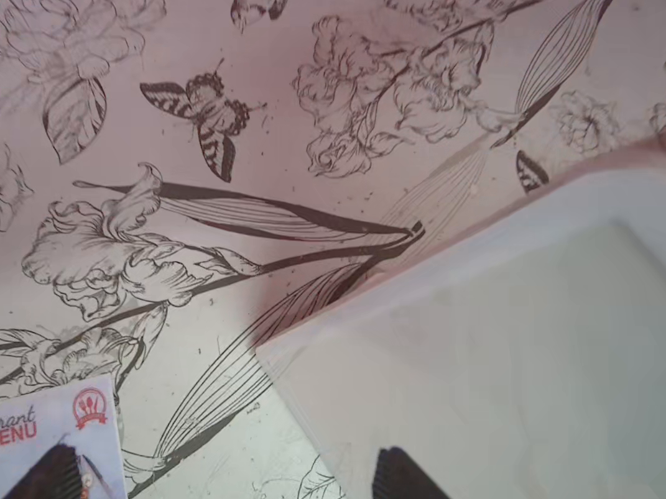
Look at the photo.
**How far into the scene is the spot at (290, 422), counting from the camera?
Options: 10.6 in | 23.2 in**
10.6 in

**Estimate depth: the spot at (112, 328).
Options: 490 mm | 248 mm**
248 mm

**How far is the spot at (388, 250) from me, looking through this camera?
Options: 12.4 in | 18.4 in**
12.4 in

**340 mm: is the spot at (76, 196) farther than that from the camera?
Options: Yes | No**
No

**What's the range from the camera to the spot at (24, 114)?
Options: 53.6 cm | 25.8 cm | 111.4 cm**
25.8 cm

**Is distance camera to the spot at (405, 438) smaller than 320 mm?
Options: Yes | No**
Yes

